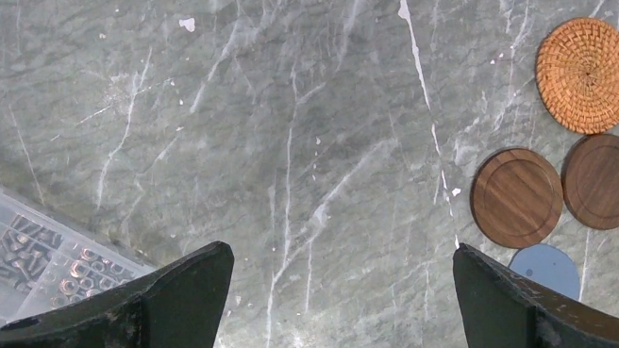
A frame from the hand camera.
> Tell me how wide the brown coaster at 517,201 is. Give it in centimeters. Roughly is fine.
That'd be about 9 cm.
> distance camera the tan woven coaster at 586,69
Give it in centimeters. Roughly is fine.
38 cm from the camera.
> camera to the brown coaster at 517,201 distance pls
Give it in centimeters. Roughly is fine.
36 cm from the camera.
